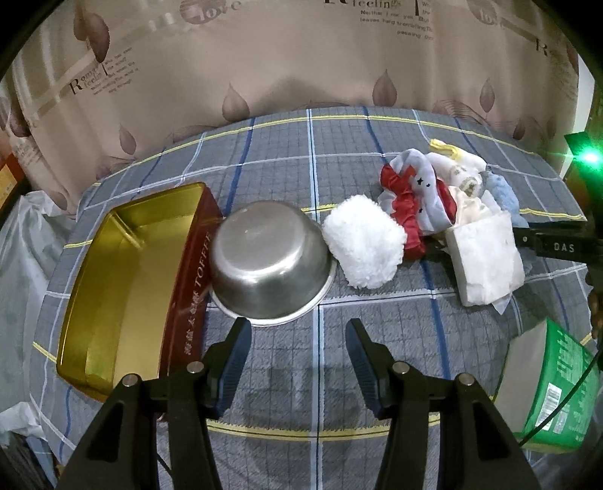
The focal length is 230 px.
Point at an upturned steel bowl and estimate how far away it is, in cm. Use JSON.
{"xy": [270, 264], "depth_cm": 17.4}
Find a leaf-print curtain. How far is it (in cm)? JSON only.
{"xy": [302, 64], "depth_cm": 29.3}
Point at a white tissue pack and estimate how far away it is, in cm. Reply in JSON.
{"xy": [485, 256], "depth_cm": 14.5}
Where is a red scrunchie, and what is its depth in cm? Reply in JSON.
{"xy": [404, 211], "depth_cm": 18.1}
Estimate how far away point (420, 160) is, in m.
0.186
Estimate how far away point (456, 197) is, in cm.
17.4
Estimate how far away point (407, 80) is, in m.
0.297
